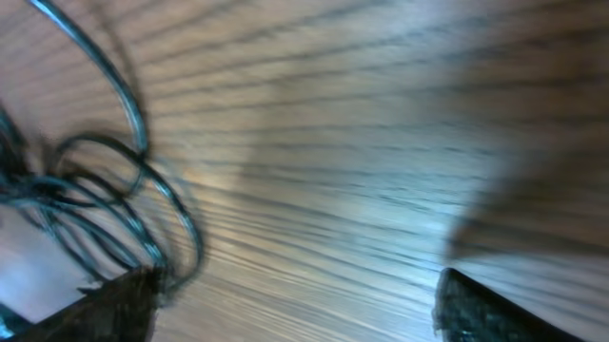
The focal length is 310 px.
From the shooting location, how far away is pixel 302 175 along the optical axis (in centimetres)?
11.3

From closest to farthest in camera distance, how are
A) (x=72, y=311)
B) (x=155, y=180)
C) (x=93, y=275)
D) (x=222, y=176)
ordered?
(x=72, y=311) < (x=222, y=176) < (x=155, y=180) < (x=93, y=275)

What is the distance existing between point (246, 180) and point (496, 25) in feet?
0.314

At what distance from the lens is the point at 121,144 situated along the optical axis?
0.514 ft

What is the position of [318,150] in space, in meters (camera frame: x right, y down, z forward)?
(0.006, -0.006, 0.104)

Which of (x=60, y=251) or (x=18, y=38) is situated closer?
(x=18, y=38)

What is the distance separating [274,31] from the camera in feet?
0.299

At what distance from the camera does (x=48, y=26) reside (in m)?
0.137

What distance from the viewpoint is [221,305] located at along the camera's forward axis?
194 millimetres

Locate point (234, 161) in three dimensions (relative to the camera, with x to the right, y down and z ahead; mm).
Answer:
(-27, -3, 125)

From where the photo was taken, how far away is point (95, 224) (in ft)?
0.709

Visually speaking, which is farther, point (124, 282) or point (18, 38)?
point (18, 38)

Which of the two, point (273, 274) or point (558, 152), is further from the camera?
point (273, 274)

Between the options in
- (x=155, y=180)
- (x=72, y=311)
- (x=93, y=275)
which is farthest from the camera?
(x=93, y=275)

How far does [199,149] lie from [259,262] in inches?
2.46

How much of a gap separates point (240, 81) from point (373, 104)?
46 mm

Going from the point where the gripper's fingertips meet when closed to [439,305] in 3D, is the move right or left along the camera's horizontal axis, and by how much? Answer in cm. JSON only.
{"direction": "right", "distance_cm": 4.2}

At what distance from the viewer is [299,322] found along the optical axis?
0.163 metres

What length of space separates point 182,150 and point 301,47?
0.249 ft

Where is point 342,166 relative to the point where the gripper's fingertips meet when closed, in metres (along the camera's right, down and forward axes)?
(0.014, -0.036, 0.008)

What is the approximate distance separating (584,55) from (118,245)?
25.1cm

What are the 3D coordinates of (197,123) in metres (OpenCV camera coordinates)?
(-0.042, -0.019, 0.124)

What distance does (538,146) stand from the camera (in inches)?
2.95

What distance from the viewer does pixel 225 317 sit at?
0.658ft

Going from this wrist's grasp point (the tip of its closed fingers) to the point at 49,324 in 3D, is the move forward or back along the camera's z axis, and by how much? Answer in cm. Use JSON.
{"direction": "back", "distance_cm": 3.6}

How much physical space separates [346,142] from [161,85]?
0.079 m

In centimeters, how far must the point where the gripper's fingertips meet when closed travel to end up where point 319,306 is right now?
6.2
